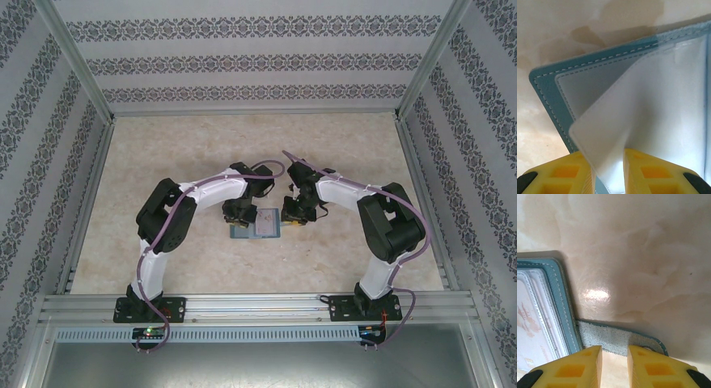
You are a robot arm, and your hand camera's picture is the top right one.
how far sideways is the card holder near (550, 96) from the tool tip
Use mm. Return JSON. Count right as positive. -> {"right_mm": -32}
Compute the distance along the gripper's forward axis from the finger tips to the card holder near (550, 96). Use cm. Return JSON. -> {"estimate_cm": 0.9}
